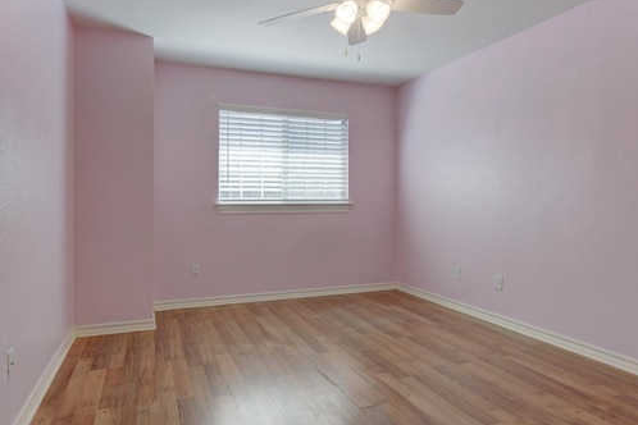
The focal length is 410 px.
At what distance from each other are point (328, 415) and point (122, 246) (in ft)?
7.09

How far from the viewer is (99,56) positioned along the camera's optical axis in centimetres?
314

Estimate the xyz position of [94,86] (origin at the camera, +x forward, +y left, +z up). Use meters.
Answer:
(3.14, 1.77, 1.00)

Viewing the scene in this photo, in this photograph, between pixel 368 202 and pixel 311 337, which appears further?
pixel 368 202

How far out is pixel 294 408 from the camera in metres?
2.11

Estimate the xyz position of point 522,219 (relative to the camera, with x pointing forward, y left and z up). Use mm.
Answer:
(3329, -1623, -52)

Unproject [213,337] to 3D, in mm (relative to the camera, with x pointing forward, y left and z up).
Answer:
(3168, 819, -960)

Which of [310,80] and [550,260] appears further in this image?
[310,80]

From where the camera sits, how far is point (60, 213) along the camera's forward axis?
2708mm

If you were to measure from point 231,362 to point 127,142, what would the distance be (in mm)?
1907

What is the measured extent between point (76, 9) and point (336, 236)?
3.17 m

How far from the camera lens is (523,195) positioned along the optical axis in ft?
10.9

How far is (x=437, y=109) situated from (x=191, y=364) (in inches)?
131

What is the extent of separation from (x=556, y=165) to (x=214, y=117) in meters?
3.05

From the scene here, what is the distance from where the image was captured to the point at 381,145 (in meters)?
4.88

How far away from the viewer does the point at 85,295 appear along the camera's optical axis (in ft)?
10.4

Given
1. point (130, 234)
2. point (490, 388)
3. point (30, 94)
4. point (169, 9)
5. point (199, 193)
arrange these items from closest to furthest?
1. point (30, 94)
2. point (490, 388)
3. point (169, 9)
4. point (130, 234)
5. point (199, 193)

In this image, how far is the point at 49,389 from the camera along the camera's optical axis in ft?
7.46

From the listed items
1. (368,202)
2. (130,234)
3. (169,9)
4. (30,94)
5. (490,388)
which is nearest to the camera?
(30,94)

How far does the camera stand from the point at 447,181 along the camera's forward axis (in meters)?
4.14

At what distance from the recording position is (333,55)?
377 centimetres

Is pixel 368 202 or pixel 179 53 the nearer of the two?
pixel 179 53

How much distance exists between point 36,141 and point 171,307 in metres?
2.25
